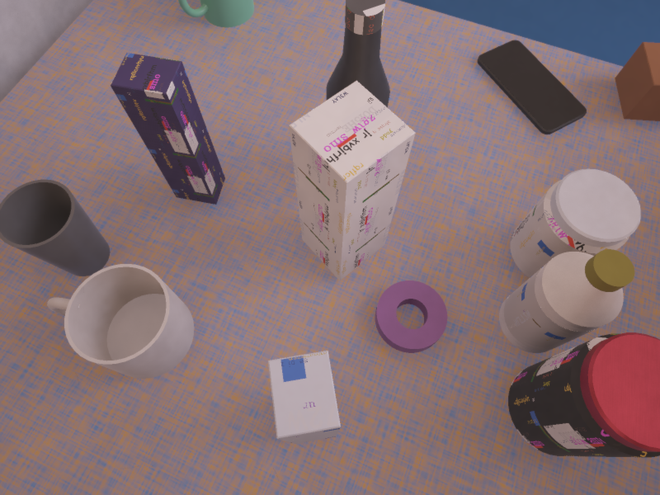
<question>The box at 304,398 or the point at 40,235: which one is nearer the camera? Tell me briefly.</question>
<answer>The box at 304,398.</answer>
<question>Check which of the point at 141,98 and the point at 78,380 is farther from the camera. Answer in a sentence.</question>
<answer>The point at 78,380 is deeper.</answer>
<question>How far from the camera would you say the mug at 127,322 is? Tell me briefly.</question>
<answer>About 48.1 centimeters.</answer>
<question>How far off is the point at 141,98 from the mug at 127,322? Answer in a sentence.</question>
<answer>The distance is about 22.8 centimeters.</answer>
